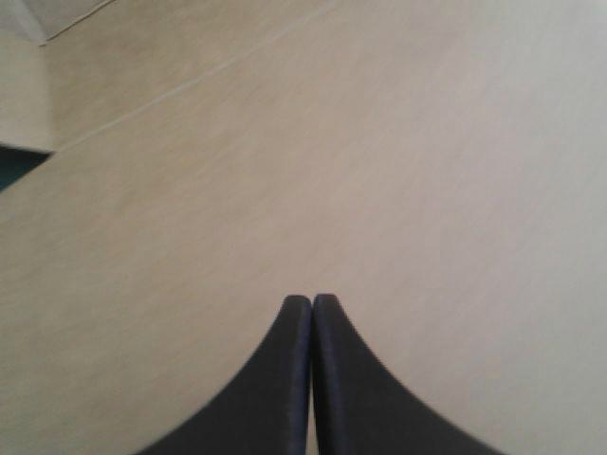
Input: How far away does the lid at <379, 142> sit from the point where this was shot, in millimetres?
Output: 270 millimetres.
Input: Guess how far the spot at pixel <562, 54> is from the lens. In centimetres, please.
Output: 29.9 centimetres.
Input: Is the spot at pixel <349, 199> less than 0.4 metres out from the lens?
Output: Yes.
